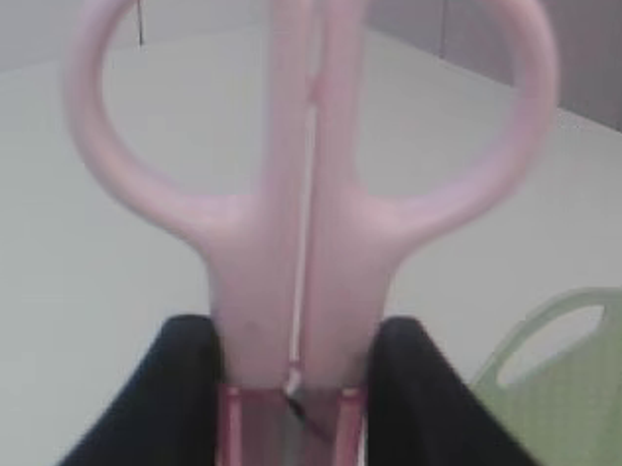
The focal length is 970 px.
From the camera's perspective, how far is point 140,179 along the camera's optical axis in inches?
4.13

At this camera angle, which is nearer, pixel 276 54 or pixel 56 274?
pixel 276 54

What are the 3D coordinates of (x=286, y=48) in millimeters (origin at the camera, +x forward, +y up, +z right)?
(98, 19, -2)

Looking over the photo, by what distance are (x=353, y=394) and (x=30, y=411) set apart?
1.238 feet

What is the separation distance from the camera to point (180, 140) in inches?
28.65

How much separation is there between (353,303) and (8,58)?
2.651ft

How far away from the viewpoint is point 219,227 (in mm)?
107

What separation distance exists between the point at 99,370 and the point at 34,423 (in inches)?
1.79

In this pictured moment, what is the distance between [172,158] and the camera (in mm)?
701

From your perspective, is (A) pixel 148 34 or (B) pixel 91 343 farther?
(A) pixel 148 34

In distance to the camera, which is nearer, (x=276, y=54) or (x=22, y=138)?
(x=276, y=54)

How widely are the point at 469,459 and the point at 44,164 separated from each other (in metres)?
0.638

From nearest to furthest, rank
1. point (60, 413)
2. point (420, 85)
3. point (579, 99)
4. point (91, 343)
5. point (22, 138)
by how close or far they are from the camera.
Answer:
1. point (60, 413)
2. point (91, 343)
3. point (22, 138)
4. point (420, 85)
5. point (579, 99)

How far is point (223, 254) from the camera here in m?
0.108

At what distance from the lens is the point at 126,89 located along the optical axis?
32.10 inches

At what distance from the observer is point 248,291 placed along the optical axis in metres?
0.110

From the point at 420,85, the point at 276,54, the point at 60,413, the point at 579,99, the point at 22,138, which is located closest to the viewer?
the point at 276,54

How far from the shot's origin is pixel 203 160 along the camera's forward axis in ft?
2.292

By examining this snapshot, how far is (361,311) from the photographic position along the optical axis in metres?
0.112

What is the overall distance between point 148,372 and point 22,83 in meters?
0.774

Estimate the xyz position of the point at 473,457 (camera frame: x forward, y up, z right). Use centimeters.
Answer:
(8.8, -1.9, 1.4)

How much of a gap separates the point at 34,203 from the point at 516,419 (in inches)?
15.14

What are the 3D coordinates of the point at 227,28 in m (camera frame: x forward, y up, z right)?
(0.958, 0.206, -0.084)
